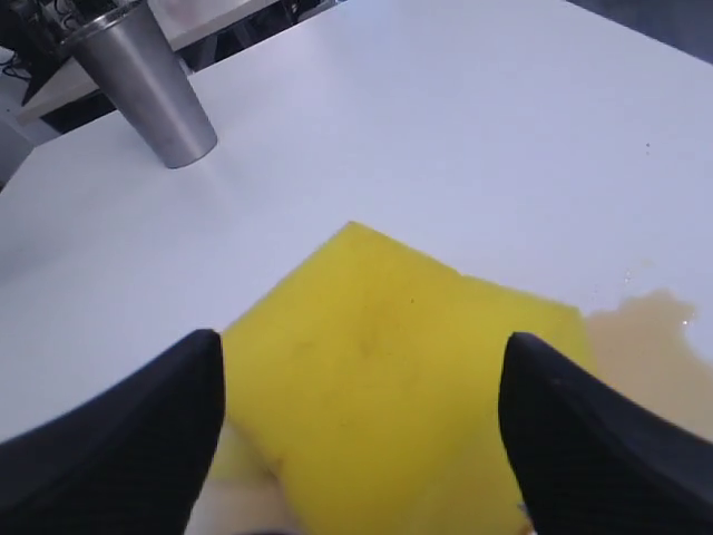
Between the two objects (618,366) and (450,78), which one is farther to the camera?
(450,78)

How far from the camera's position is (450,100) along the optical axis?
44.5 centimetres

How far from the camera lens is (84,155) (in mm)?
731

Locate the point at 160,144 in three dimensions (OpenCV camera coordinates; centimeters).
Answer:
(-19.2, -9.9, 54.5)

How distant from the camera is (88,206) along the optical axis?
1.919ft

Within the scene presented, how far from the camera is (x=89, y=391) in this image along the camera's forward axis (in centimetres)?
34.3

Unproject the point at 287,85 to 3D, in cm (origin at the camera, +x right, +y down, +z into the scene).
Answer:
(-7.7, -18.2, 62.8)

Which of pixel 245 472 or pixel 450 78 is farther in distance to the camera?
pixel 450 78

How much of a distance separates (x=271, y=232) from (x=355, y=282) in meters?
0.19

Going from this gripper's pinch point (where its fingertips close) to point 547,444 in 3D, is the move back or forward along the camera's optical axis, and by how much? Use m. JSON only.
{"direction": "back", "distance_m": 0.023}

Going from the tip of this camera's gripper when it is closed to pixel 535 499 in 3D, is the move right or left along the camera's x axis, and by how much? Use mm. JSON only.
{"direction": "right", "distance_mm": 32}

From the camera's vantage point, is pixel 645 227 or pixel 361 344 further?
pixel 645 227

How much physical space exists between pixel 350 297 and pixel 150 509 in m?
0.14

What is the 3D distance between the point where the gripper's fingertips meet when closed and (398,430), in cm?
5.4

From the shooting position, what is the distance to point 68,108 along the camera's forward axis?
129.8cm

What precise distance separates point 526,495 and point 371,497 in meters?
0.06

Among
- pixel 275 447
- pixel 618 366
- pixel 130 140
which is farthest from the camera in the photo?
pixel 130 140

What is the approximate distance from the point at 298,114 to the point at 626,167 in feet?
1.09

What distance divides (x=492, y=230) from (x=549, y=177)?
0.05 meters

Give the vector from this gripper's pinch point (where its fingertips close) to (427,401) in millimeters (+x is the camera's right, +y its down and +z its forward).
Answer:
(21, 15, 51)

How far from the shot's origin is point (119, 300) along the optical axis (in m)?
0.41

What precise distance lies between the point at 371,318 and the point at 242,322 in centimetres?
6.0

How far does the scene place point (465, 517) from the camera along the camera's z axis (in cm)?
14.9

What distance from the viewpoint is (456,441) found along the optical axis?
0.16 m

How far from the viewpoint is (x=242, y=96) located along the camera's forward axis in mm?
662

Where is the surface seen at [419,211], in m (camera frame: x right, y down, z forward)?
(0.041, -0.022, 0.352)

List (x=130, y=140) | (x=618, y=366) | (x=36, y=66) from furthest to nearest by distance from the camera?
(x=36, y=66)
(x=130, y=140)
(x=618, y=366)
